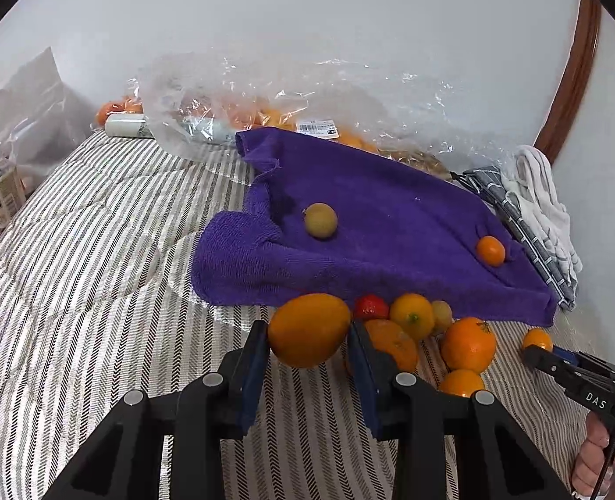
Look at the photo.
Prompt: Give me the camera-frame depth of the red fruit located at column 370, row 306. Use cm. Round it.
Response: 16

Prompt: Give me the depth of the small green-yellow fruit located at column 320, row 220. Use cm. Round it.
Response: 20

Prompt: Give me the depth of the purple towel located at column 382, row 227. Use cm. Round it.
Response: 25

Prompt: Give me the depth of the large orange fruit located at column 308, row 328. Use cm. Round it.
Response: 11

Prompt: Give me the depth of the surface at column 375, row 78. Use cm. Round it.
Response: 36

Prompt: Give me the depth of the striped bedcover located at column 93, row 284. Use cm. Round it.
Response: 13

